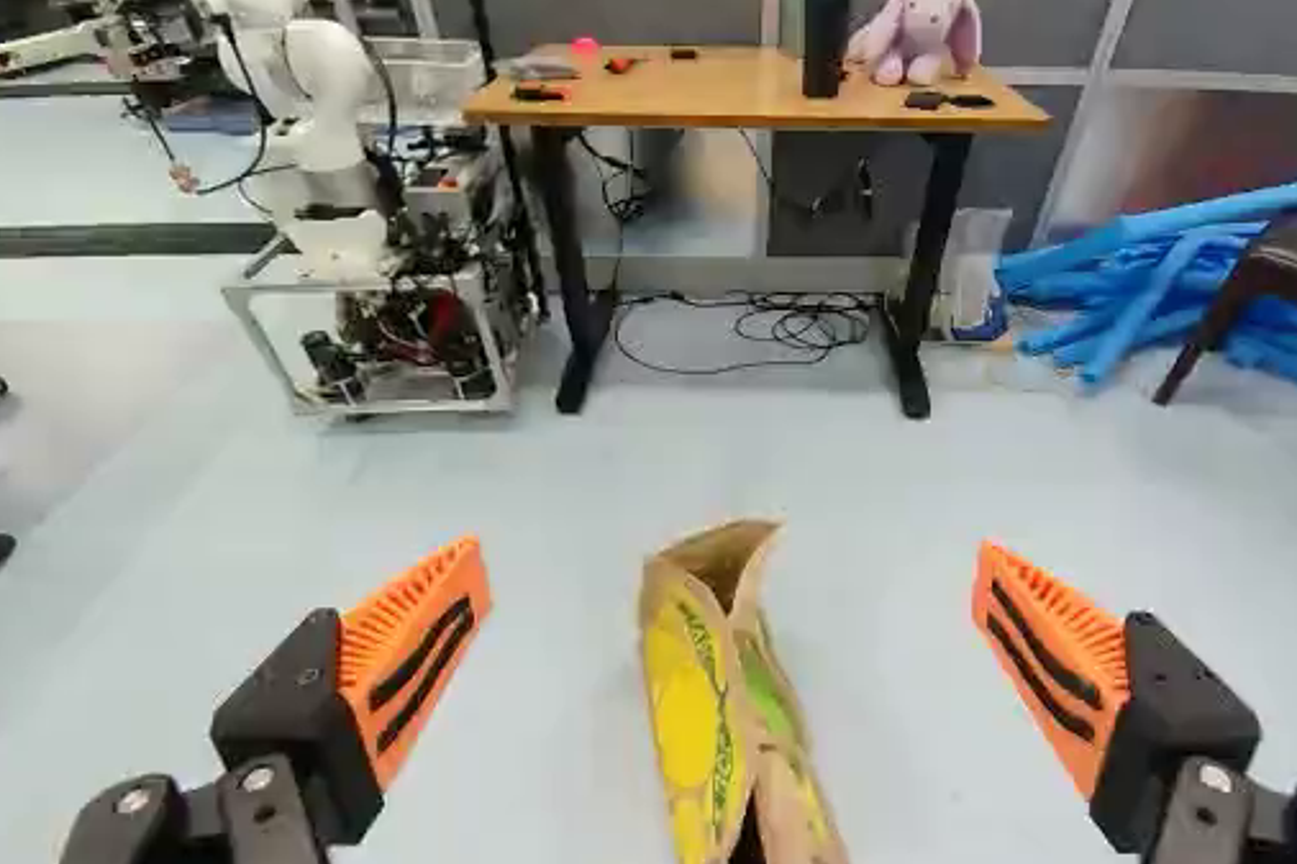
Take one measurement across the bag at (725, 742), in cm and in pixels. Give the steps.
Actual size ≈ 21.3 cm
Endpoints: (658, 757), (803, 726)
Size in the image = sqrt((803 - 658)^2 + (757 - 726)^2) = 148 px
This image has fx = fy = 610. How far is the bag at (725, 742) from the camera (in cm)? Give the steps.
Depth = focal length * actual size / size in the image = 610 * 21.3 / 148 = 87.8 cm
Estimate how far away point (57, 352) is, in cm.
175.2
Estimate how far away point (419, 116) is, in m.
1.237
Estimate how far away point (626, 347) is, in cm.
175.9
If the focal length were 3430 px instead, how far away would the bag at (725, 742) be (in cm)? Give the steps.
Depth = focal length * actual size / size in the image = 3430 * 21.3 / 148 = 493.6 cm
